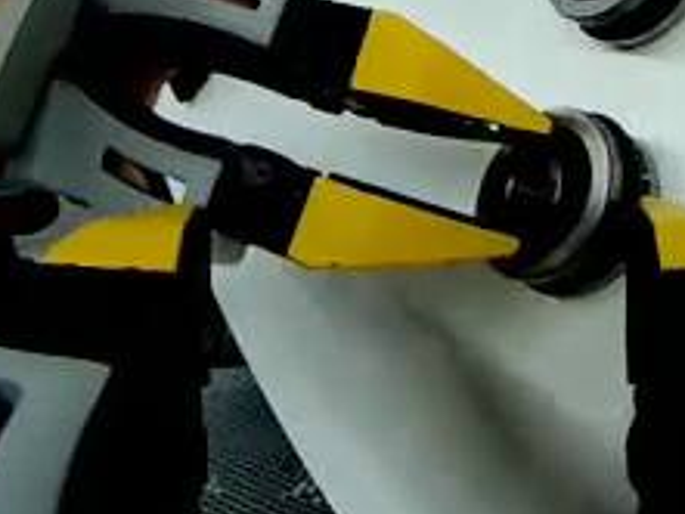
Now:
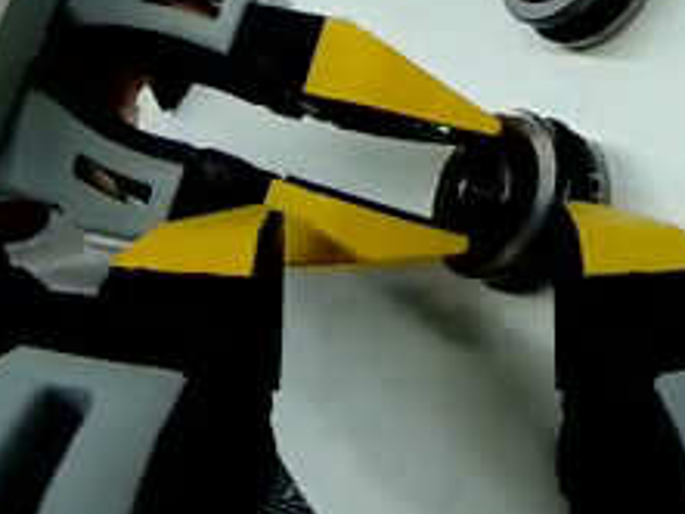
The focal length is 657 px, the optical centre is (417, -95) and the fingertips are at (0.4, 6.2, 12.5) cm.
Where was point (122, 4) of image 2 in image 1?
out of view
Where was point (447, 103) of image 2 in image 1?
[498, 101]
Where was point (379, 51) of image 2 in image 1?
[428, 45]
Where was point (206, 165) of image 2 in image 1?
[245, 162]
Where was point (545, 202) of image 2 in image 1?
[599, 202]
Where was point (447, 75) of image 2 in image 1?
[497, 72]
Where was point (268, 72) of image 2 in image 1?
[309, 66]
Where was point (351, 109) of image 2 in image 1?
[399, 106]
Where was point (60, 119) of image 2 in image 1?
[88, 111]
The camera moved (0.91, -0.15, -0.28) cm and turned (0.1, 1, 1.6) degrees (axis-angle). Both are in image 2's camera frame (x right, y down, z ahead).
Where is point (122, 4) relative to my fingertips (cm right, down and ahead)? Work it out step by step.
Match in image 1: out of view, so can't triangulate
Depth by eye ~ 16.3 cm
Right of the camera ~ -8.0 cm
Down from the camera ~ 2.7 cm
Offset = (right, down, depth) - fingertips = (-8.0, 2.7, 16.3) - (0.4, 6.2, 12.5) = (-8.4, -3.5, 3.8) cm
Would the fingertips close on that exact spot? no
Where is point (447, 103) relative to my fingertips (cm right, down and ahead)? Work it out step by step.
Match in image 1: (498, 101)
Lens distortion: small
With the camera's turn undone = (498, 101) rotated by (-0.1, -1, -1.6) degrees = (492, 100)
Disparity in x = 492 - 447 = 45 px
Pixels from centre = 492 - 417 = 75 px
Depth = (focal length * move right - pixels from centre * move ahead) / disparity = (657 * 0.91 - 75 * (-0.28)) / 45 = (597.87 - (-21)) / 45 = 618.87 / 45 = 13.8 cm
Right of the camera ~ 0.7 cm
Down from the camera ~ 4.3 cm
Offset = (right, down, depth) - fingertips = (0.7, 4.3, 13.8) - (0.4, 6.2, 12.5) = (0.3, -1.9, 1.3) cm
Would the fingertips close on that exact spot? no
